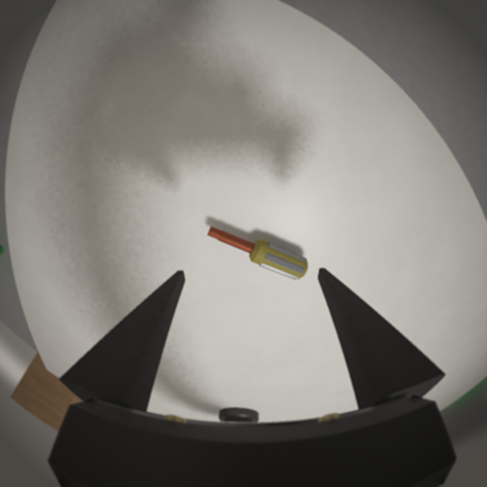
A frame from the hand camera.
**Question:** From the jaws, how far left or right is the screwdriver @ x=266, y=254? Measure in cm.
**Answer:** Right: 1.3 centimeters.

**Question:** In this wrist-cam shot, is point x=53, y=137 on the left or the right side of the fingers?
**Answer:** Left.

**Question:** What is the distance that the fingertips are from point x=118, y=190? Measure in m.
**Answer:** Around 0.145 meters.

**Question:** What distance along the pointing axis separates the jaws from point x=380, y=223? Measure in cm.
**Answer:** Around 7.3 centimeters.

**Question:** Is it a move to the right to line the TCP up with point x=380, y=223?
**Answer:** Yep.

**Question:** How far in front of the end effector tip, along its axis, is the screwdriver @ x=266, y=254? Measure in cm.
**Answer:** Around 5.5 centimeters.

